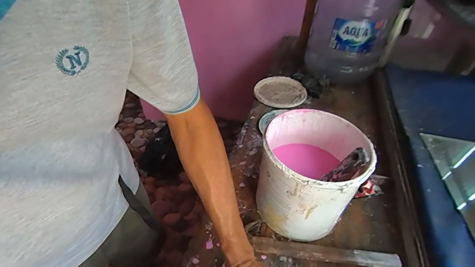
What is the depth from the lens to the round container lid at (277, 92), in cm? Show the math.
Edges: (253, 92), (307, 92)
Physical size across the line of sight: about 19.1 cm
Size in pixels = 307 - 253 = 54 px
Focal length: about 240 px
Distance = focal length * physical size / size in pixels = 240 * 19.1 / 54 = 84.9 cm
